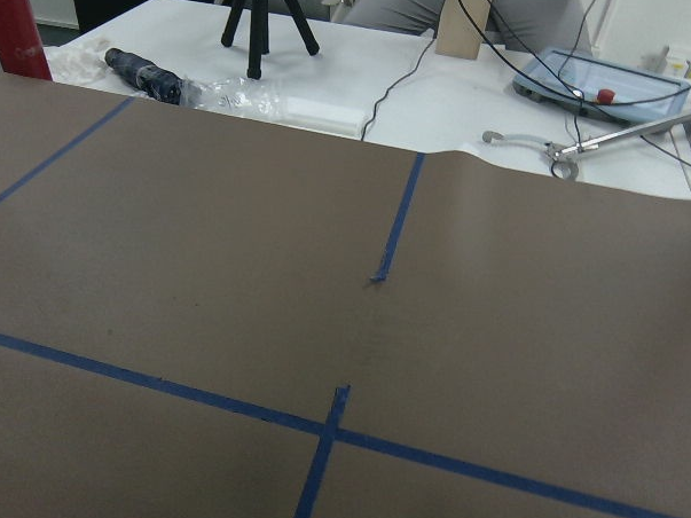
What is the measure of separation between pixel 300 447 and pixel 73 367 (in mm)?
185

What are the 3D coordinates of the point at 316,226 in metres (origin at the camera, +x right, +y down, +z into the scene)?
(-0.027, -0.031, 0.505)

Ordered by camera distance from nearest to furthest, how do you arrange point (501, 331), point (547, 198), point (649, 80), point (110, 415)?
point (110, 415)
point (501, 331)
point (547, 198)
point (649, 80)

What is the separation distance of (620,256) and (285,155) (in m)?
0.346

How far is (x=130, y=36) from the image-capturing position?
1.007 metres

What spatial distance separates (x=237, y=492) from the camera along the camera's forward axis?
339 mm

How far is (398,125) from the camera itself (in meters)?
0.799

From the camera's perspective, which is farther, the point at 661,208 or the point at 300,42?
the point at 300,42

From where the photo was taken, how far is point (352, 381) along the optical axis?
393 millimetres

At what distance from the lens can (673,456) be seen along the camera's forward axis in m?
0.354

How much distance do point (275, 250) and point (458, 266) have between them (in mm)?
164

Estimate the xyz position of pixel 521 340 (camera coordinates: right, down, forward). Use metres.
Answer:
(0.138, 0.064, 0.416)

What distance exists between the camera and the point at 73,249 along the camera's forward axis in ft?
1.585

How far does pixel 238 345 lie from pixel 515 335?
21.7 cm

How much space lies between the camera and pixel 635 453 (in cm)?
35.5

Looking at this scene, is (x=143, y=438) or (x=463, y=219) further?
(x=463, y=219)

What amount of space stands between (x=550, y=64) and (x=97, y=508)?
93.5cm

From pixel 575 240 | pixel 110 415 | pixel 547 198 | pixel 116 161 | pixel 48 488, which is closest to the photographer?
pixel 48 488

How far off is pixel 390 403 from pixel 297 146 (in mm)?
324

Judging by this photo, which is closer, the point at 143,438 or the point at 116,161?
the point at 143,438

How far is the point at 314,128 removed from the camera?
79.8cm

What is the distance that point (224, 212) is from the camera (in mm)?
517

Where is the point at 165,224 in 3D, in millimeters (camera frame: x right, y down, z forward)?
(-171, -33, 506)
